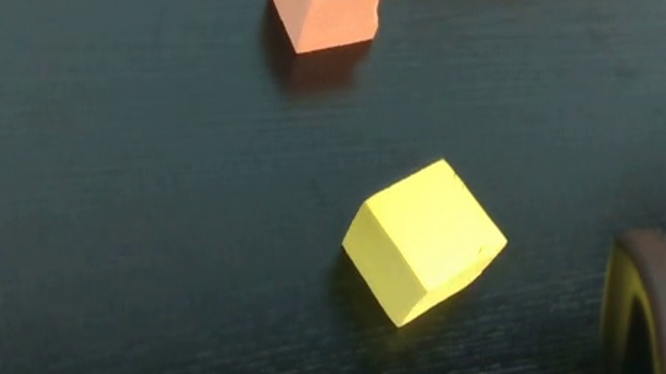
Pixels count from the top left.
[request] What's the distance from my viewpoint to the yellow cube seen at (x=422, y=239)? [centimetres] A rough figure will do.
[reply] 29
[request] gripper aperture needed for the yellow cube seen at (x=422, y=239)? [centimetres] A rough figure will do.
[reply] 5
